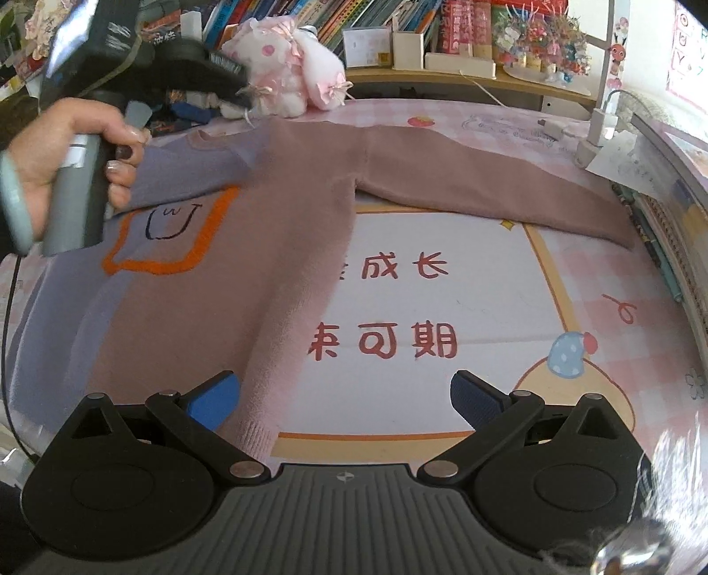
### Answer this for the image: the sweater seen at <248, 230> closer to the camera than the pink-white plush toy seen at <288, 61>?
yes

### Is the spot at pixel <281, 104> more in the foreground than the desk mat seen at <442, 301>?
no

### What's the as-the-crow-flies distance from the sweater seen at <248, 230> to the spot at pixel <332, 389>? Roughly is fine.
approx. 157 mm

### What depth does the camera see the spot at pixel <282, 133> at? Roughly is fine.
approx. 391 mm

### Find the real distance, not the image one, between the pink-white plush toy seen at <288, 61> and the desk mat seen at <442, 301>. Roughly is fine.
approx. 403 mm

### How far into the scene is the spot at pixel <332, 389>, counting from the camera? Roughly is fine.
approx. 187 mm

